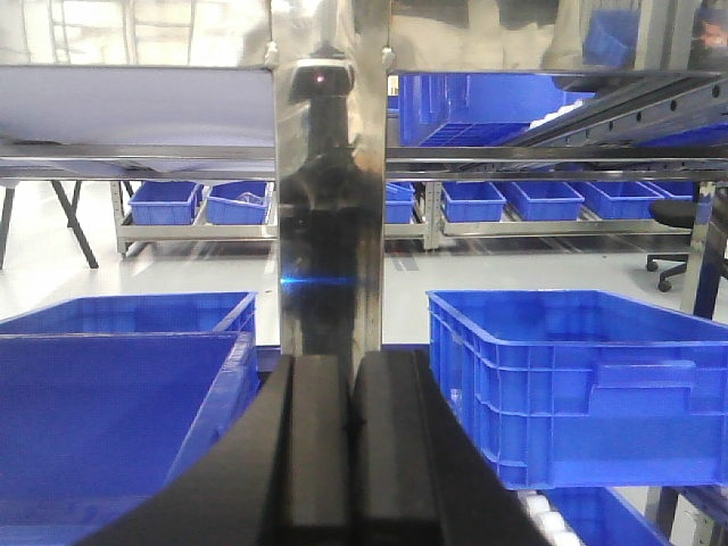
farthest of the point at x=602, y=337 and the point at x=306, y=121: The point at x=602, y=337.
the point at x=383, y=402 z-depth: 97 millimeters.
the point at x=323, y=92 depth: 261 millimeters.
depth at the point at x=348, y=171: 264 millimeters.
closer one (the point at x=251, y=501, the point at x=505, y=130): The point at x=251, y=501.
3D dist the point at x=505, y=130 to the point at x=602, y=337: 485 millimeters.
